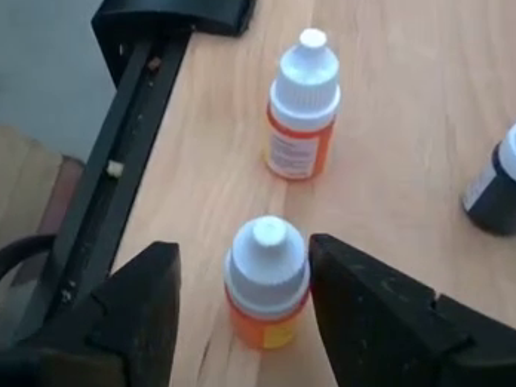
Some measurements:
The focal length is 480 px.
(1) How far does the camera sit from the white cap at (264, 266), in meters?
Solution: 0.091m
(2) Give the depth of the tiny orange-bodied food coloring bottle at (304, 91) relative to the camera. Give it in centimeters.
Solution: 11.3cm
